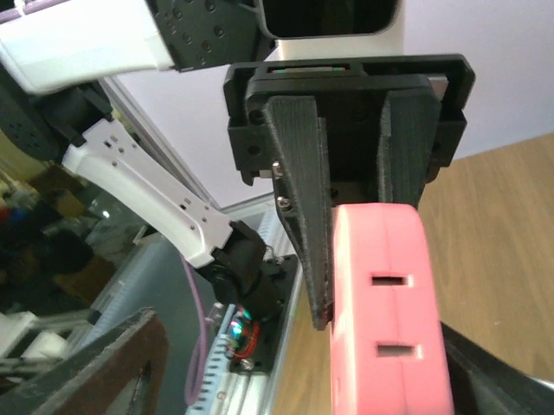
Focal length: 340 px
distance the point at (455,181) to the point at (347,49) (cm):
44
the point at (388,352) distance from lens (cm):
6
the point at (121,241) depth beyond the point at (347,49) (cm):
283
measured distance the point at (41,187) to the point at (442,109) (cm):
412
